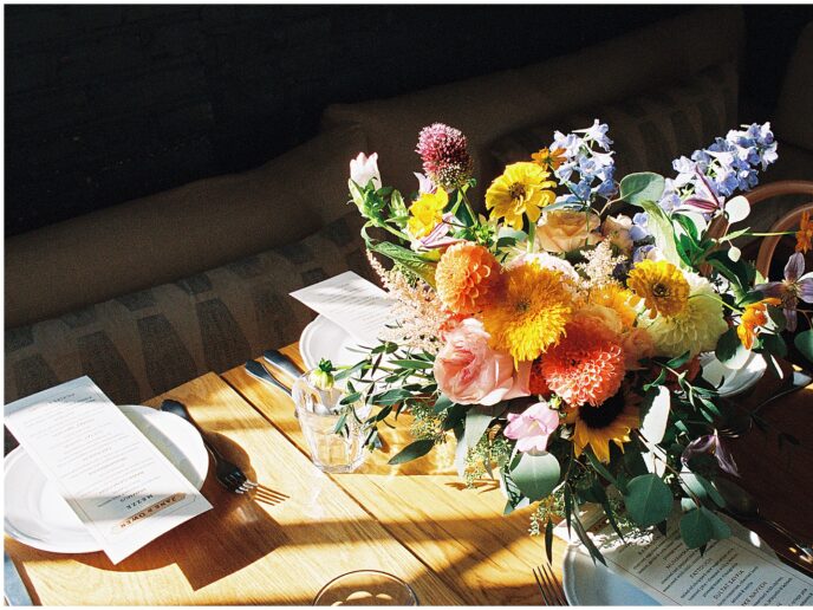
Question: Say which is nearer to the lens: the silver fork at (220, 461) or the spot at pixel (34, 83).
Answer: the silver fork at (220, 461)

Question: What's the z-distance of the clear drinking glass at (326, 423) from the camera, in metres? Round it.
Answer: 1.3 meters

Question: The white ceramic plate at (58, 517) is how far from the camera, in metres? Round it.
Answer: 1.3 meters

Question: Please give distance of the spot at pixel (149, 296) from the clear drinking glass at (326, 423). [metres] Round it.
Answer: 0.5 meters

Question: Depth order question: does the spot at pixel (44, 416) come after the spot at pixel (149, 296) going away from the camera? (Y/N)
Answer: N

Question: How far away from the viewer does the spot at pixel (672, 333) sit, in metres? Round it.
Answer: 1.2 meters

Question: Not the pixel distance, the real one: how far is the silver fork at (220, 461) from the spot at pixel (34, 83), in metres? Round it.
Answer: 0.7 meters

